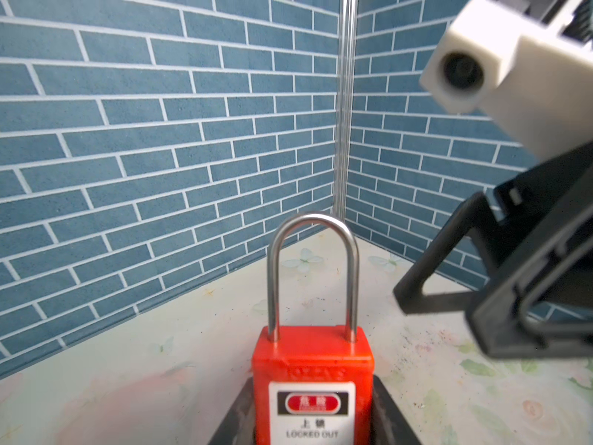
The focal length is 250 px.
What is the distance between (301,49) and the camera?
0.638m

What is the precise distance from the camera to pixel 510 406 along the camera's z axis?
1.083 ft

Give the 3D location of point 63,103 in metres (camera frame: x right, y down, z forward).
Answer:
(-0.348, -0.165, 0.411)

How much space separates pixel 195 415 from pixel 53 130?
17.82 inches

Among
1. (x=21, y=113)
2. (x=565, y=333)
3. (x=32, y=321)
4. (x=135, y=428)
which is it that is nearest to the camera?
(x=565, y=333)

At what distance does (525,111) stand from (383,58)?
2.085ft

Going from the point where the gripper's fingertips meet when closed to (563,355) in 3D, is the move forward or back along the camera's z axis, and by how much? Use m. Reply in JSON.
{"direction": "back", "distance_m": 0.023}

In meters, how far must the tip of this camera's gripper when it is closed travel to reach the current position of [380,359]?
0.388

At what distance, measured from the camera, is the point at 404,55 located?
60.8cm

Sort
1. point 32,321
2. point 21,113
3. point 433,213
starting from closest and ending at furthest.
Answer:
point 21,113 < point 32,321 < point 433,213

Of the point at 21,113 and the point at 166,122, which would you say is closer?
the point at 21,113

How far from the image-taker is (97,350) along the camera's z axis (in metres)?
0.463

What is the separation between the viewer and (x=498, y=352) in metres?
0.068

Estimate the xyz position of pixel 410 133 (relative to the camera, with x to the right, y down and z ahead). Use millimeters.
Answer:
(293, -210, 641)

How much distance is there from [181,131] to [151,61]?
0.107 meters

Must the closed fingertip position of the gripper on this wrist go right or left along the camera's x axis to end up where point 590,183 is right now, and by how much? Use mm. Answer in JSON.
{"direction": "right", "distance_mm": 83}

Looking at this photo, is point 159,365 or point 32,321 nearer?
point 159,365

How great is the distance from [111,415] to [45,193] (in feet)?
1.105

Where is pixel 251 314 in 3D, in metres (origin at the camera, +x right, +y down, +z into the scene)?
(-0.094, 0.183, 0.519)

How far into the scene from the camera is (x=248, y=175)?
0.639 metres

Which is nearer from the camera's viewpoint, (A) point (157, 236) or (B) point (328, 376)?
(B) point (328, 376)

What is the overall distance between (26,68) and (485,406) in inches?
31.03

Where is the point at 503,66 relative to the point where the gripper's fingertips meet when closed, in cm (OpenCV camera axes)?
(8.0, -11.7, 1.2)

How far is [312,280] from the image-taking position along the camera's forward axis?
1.982 ft

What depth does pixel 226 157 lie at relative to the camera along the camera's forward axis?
1.940ft

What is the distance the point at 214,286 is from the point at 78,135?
1.170 ft

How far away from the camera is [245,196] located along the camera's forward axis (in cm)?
65.2
